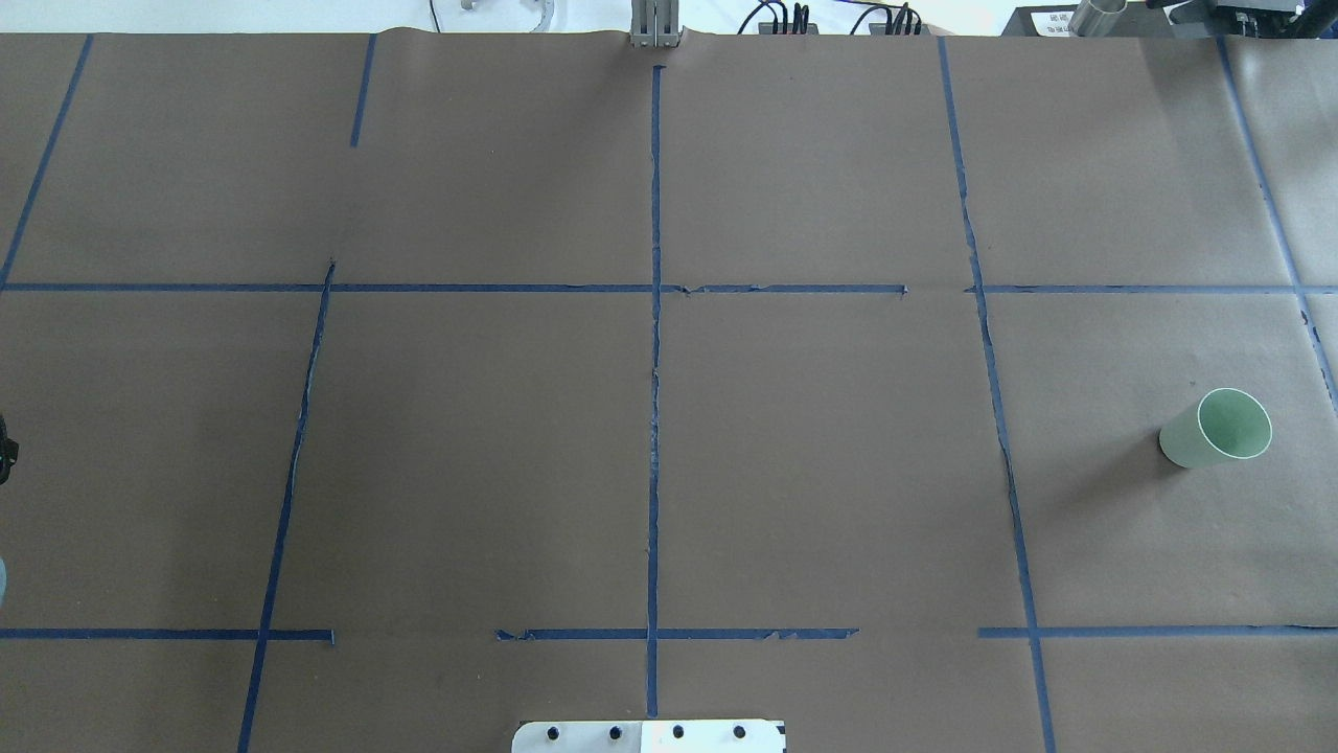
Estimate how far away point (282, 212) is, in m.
0.931
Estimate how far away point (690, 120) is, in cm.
98.4
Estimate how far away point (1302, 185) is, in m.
0.951
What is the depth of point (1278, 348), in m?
0.873
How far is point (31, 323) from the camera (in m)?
0.866
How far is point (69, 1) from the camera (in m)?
1.189
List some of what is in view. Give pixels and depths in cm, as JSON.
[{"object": "metal cup", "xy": [1092, 18], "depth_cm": 107.6}, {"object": "grey aluminium frame post", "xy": [653, 23], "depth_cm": 99.4}]
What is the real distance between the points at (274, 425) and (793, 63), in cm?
81.6
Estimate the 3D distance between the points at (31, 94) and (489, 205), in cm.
65.2
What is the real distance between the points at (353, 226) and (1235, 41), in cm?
124.4
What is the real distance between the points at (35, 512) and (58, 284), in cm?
28.5
